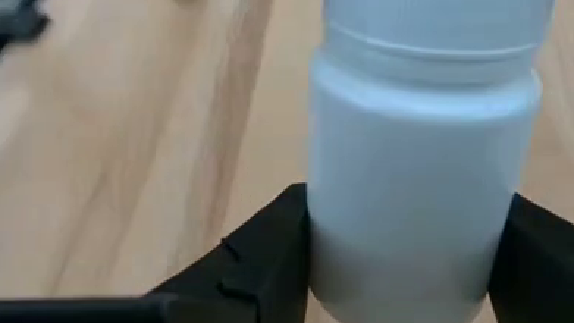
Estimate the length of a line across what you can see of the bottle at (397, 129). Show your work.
Actual size ≈ 3.6 cm
Edge pixels: (310, 119), (528, 145)
Size in the image = √((528 - 310)² + (145 - 119)²) = 220 px
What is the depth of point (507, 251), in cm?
8.6
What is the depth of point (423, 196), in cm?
7.3
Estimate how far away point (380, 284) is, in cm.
8.2
